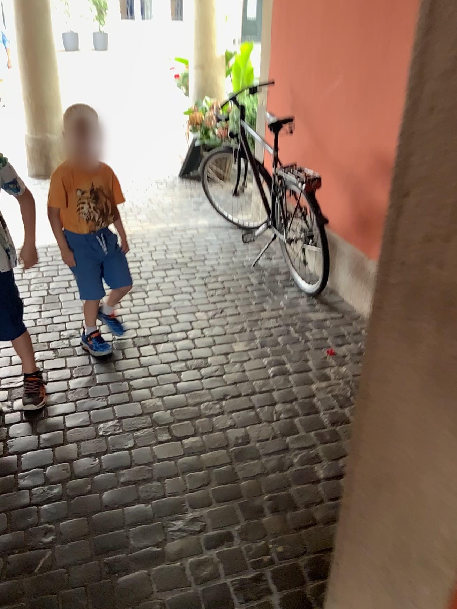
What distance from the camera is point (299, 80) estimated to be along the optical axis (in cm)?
360

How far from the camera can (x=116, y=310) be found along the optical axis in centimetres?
298

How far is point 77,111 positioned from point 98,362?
3.74 ft

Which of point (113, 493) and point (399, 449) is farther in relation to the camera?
point (113, 493)

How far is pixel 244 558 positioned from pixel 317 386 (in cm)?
99

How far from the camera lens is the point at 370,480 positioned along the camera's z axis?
672mm

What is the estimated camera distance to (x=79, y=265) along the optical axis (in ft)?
8.27

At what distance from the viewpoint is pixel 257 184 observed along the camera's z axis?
142 inches

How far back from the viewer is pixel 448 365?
1.56 feet

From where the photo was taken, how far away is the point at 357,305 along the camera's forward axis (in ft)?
10.4

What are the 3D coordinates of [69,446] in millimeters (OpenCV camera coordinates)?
(-612, 546, 2136)

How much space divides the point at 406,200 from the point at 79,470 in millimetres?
1795

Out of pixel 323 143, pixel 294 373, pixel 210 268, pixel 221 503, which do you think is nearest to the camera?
pixel 221 503

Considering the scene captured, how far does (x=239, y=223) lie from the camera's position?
14.3 ft

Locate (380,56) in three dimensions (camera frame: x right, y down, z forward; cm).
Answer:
(76, -123, 276)

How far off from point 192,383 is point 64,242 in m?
0.86

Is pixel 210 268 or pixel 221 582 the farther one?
pixel 210 268

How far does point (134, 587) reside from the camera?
161 centimetres

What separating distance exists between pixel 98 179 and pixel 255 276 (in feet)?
4.75

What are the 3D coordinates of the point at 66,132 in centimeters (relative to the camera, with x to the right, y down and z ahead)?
(-65, -69, 222)

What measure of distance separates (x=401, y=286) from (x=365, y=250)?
277cm

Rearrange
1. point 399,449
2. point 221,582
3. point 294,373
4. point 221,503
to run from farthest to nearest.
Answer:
1. point 294,373
2. point 221,503
3. point 221,582
4. point 399,449
